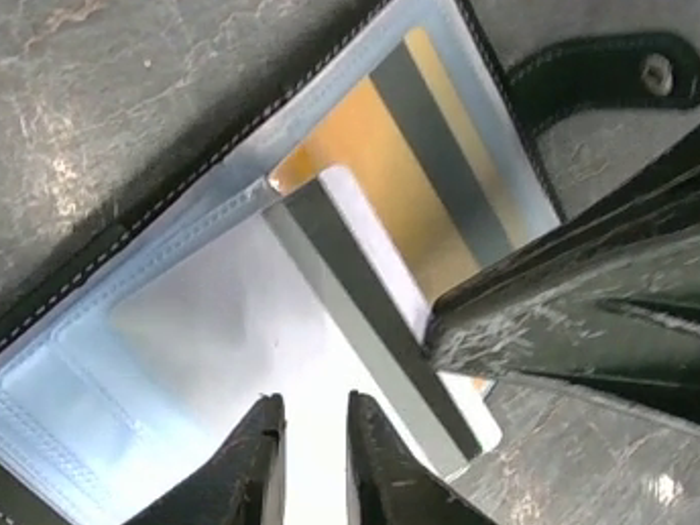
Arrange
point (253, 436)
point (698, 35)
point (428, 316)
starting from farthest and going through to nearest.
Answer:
point (698, 35) > point (428, 316) > point (253, 436)

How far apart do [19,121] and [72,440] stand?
0.200 ft

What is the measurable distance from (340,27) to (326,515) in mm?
114

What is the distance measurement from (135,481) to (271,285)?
0.049m

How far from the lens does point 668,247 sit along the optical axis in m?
0.151

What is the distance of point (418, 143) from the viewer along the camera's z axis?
18.8 cm

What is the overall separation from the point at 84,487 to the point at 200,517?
0.078m

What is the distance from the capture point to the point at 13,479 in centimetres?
14.7

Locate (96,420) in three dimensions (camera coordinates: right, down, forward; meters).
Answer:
(-0.050, 0.031, 0.153)

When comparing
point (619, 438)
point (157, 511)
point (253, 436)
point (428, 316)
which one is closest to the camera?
point (157, 511)

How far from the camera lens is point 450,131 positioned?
0.194 m

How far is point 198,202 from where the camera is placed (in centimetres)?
16.2

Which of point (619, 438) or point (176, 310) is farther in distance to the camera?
point (619, 438)

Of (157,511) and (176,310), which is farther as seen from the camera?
(176,310)

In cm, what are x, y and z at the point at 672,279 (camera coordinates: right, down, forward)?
(6.3, 0.4, 15.9)

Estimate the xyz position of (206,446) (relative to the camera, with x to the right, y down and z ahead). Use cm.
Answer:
(-3.1, 3.9, 16.6)

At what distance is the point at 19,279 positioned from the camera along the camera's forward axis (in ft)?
0.488

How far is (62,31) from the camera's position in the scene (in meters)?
0.146

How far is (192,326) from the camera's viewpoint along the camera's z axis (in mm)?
159

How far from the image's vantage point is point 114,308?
15.3cm

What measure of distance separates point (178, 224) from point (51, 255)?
0.025 meters

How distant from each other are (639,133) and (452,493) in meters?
0.186

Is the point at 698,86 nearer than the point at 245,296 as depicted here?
No
